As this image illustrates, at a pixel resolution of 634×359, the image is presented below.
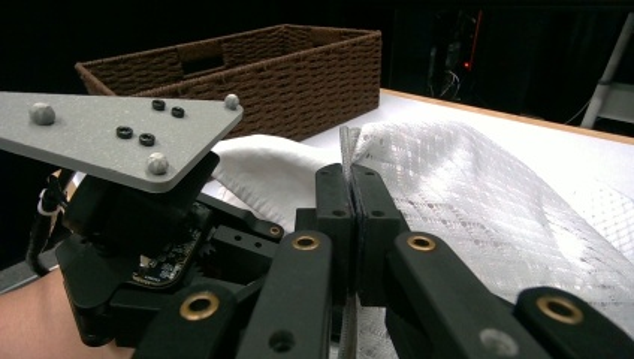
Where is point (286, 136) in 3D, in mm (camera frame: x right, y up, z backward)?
(-41, 58, -442)

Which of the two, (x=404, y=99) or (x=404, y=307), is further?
(x=404, y=99)

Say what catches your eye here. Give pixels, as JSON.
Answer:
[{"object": "mesh bag", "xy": [477, 195]}]

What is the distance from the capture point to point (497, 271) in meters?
0.176

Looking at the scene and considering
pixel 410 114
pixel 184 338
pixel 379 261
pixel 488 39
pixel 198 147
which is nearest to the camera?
pixel 184 338

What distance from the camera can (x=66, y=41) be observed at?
2.437 feet

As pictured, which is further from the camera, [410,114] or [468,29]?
[468,29]

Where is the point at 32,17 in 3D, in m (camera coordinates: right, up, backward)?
(-0.616, 0.352, -0.702)

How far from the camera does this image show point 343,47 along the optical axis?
44.8 centimetres

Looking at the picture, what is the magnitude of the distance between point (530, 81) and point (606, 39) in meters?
0.306

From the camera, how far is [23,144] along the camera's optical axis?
82 mm

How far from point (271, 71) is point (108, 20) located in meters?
0.646

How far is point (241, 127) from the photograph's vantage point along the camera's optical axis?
0.394 meters

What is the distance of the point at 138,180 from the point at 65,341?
0.106 metres

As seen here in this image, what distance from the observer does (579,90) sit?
1.450m

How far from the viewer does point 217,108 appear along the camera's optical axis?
126mm

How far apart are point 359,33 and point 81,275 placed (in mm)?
501

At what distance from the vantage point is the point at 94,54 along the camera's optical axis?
786mm
